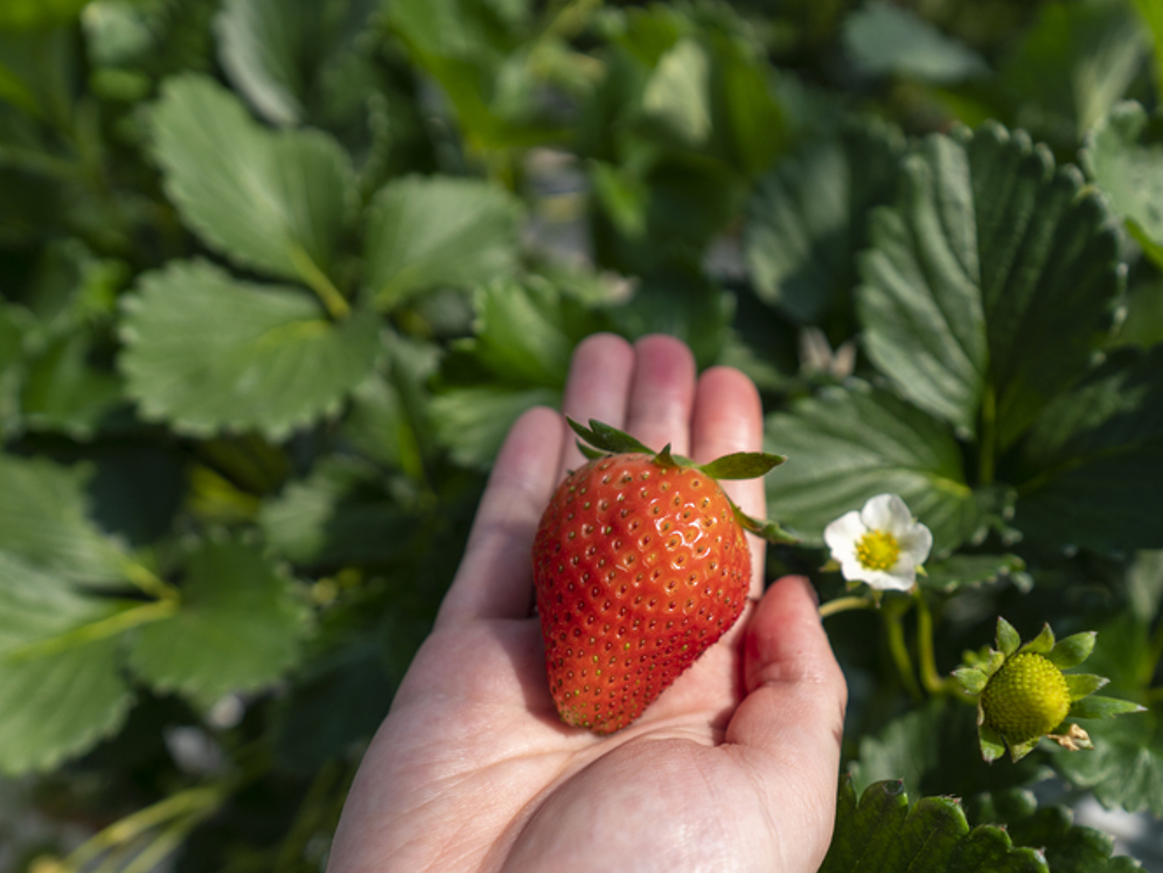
Prompt: What length does the green calyx @ (668, 457) have? Report lengths in centimeters.
Response: approximately 5.2 cm

Prompt: Can you estimate how wide the red strawberry @ (637, 574) actually is? Report lengths in centimeters.
Response: approximately 4.3 cm

Prompt: I'd like to know the distance between the green calyx @ (668, 457) and the red strawberry @ (637, 574). Report lengths in centimeters.
Response: approximately 2.4 cm

Prompt: What distance is the green calyx @ (668, 457) from the camera at? Report lengths in centimeters.
Response: approximately 25.1 cm

